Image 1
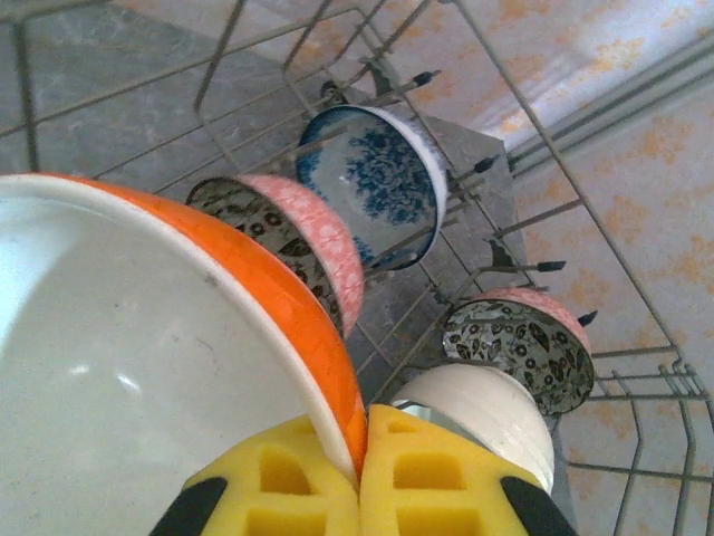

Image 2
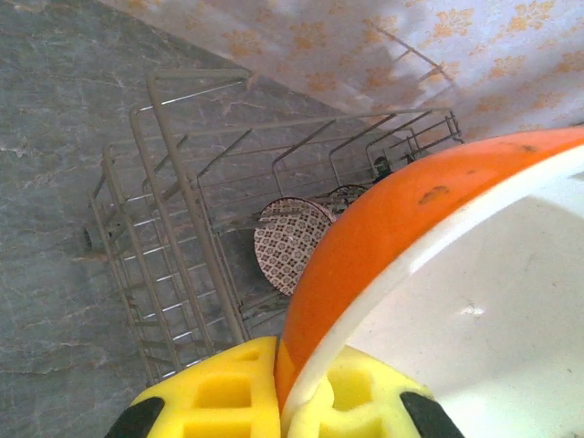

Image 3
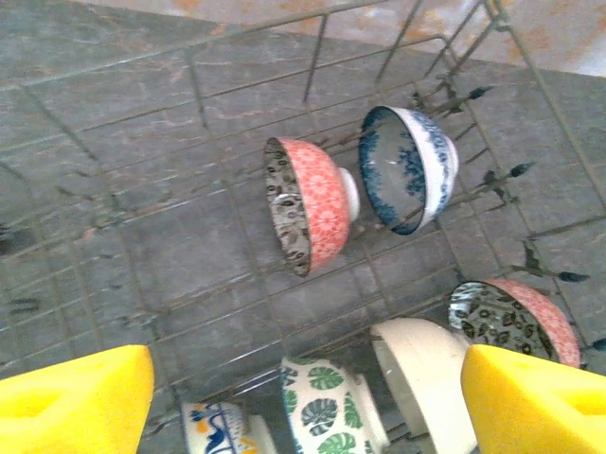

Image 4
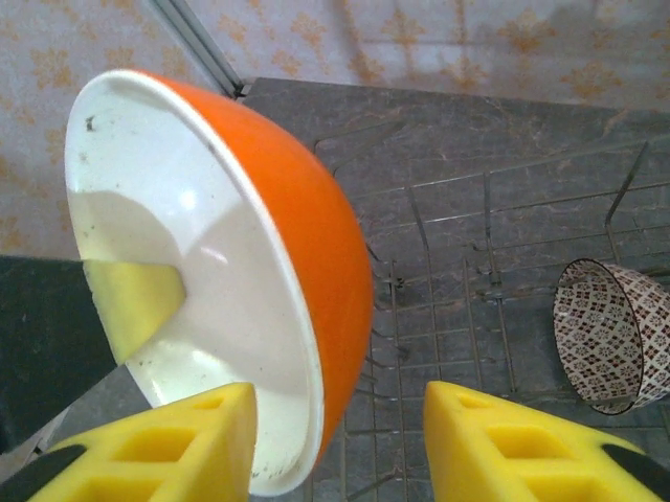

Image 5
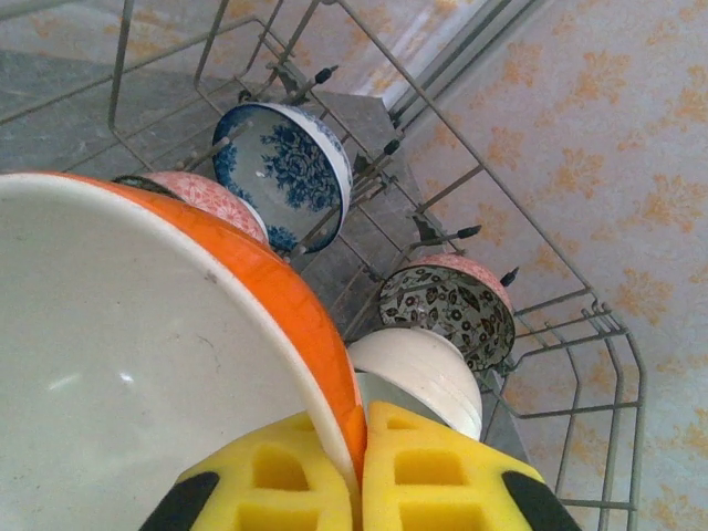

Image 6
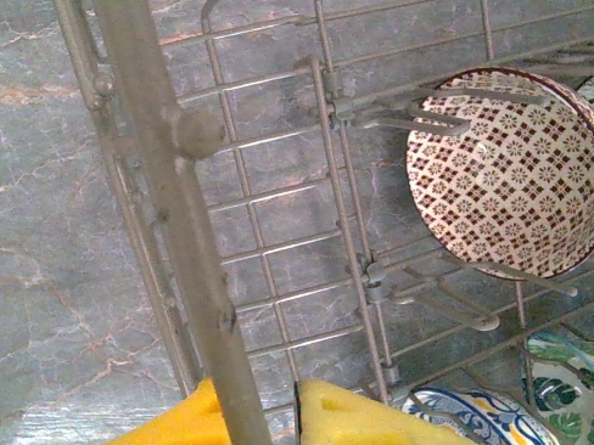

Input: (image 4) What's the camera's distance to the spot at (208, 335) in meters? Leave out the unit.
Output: 0.160
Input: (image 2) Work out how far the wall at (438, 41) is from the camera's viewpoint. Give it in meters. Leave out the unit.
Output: 0.500
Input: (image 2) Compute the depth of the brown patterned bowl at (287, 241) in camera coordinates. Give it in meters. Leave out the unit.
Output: 0.450
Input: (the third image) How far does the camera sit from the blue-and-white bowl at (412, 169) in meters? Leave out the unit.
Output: 0.370
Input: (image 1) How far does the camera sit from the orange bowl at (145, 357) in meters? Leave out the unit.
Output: 0.124
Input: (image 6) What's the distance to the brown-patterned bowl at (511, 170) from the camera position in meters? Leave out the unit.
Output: 0.270
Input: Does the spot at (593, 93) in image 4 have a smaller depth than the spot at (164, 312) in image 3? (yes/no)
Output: No.
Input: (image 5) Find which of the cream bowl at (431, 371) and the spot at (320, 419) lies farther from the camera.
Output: cream bowl at (431, 371)
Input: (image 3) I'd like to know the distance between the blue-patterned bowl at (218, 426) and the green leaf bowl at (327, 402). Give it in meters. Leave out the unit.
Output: 0.078
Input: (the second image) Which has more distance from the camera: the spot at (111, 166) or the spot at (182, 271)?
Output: spot at (111, 166)
